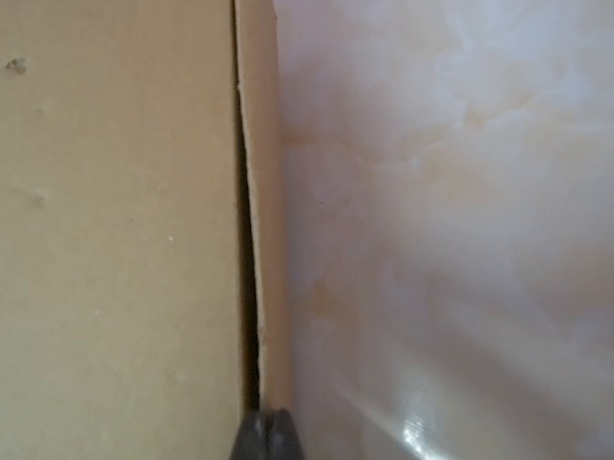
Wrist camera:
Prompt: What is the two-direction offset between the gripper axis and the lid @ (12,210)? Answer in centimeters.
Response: 6.6 cm left; 3.4 cm up.

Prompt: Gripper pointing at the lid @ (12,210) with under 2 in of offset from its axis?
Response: Nope

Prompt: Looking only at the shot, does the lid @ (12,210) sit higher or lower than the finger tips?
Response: Higher.

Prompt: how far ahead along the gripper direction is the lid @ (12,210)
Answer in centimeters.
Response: 3.8 cm forward.

